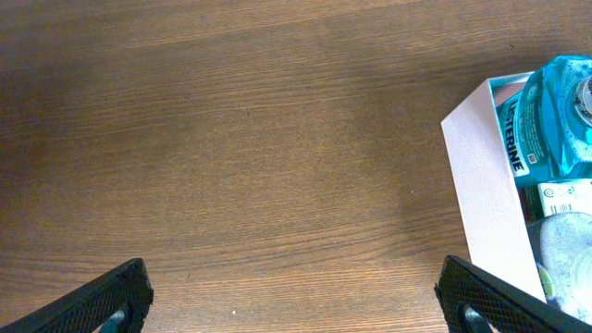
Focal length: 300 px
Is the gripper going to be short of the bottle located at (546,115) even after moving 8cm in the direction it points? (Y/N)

Y.

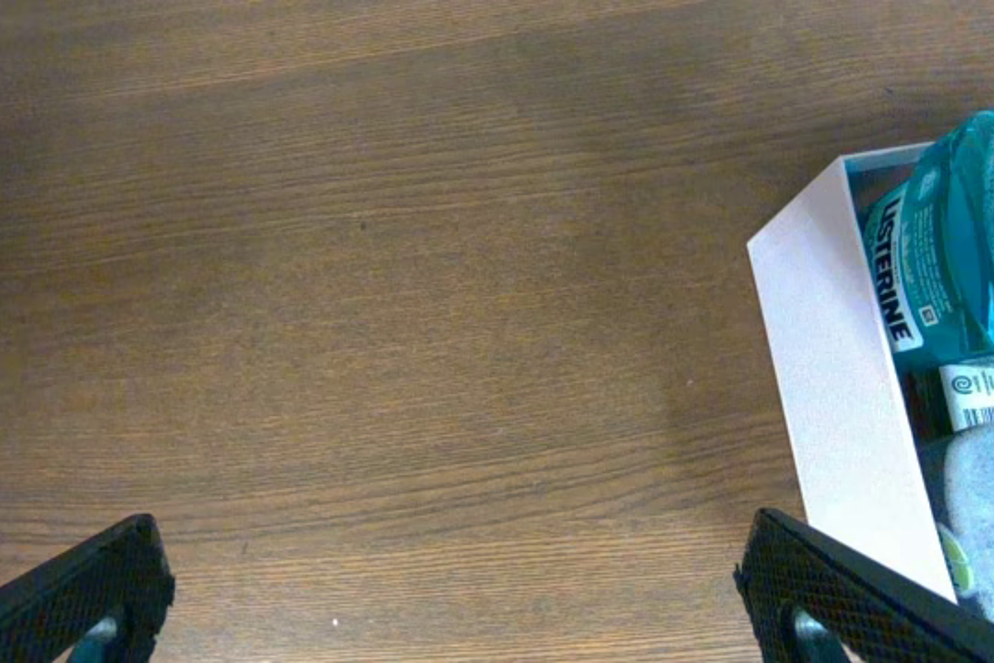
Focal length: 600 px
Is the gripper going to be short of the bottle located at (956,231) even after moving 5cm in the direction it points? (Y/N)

Y.

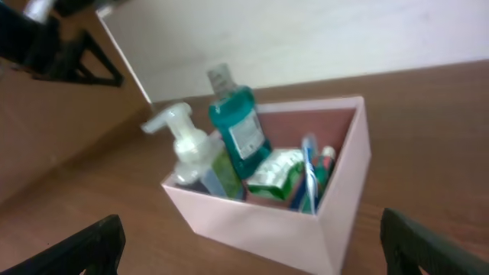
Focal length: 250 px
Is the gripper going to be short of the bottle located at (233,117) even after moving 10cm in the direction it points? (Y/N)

Y.

